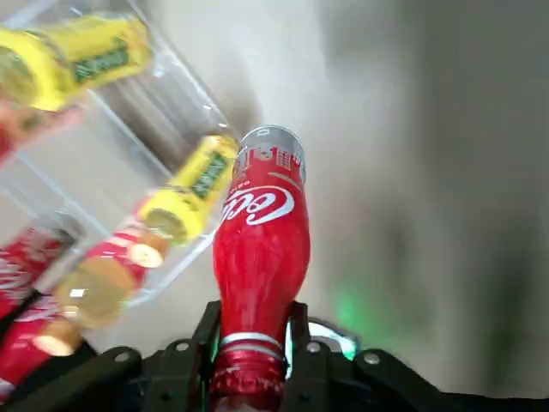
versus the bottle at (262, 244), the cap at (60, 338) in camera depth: farther
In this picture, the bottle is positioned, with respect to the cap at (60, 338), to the right.
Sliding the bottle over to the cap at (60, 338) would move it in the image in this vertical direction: down.
